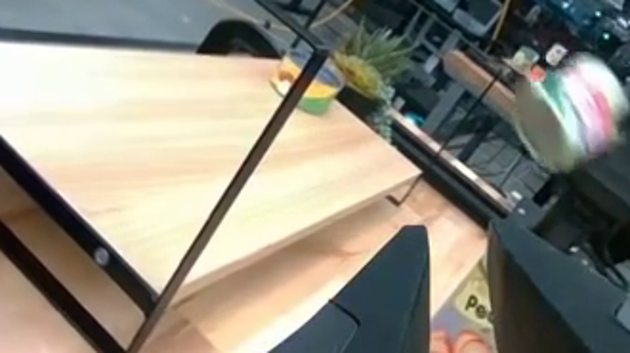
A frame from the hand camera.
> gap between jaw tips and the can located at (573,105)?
35.7 cm.
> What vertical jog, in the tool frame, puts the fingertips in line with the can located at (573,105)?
Down by 7.2 cm.
